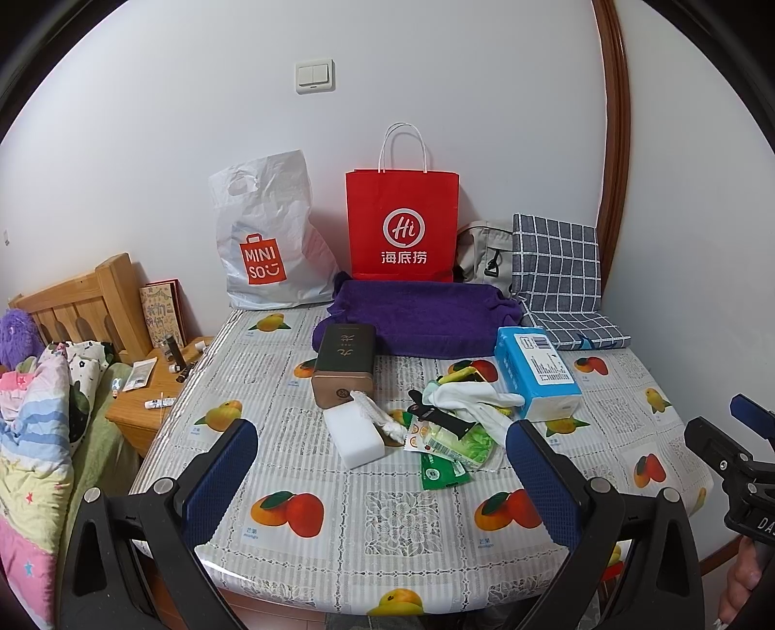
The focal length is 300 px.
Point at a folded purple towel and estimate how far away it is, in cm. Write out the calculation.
Location: (417, 315)
Opposite edges: (327, 311), (520, 324)
Apparent size = √((520 − 327)² + (324 − 311)²) = 193 px
Actual size ≈ 35.4 cm
Distance = focal length × actual size / apparent size = 300 × 35.4 / 193 = 55.0 cm
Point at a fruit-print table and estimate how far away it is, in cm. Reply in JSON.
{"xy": [388, 524], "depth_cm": 26.6}
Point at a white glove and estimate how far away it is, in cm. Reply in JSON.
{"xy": [477, 405], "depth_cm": 32.7}
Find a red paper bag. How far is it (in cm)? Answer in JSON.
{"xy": [402, 223], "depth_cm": 56.8}
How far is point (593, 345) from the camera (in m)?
0.488
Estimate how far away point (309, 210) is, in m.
0.496
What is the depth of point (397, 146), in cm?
57.9
